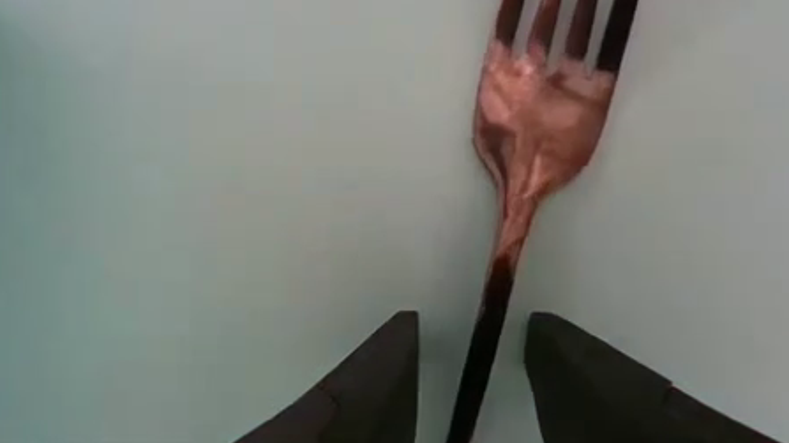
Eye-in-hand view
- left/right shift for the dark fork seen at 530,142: 9 mm right
